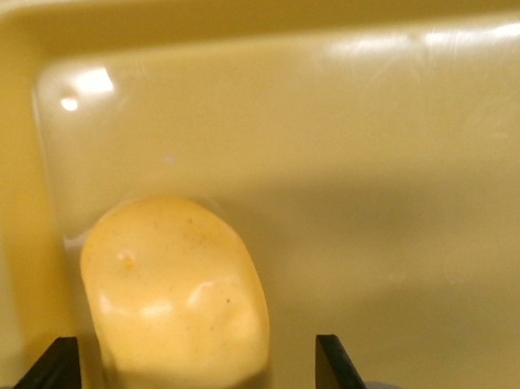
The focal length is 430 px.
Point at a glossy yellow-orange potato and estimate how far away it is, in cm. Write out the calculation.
Location: (176, 301)
Opposite edges: (100, 344), (266, 308)
Span in the image = sqrt((266 - 100)**2 + (344 - 308)**2) = 170 px
Real span ~ 5.6 cm
Distance from the camera = focal length * real span / span in the image = 430 * 5.6 / 170 = 14.2 cm
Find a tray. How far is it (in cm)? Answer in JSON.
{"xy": [360, 98], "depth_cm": 18.0}
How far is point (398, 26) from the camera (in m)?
0.177
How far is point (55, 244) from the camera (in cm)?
16.9
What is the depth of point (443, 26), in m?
0.179
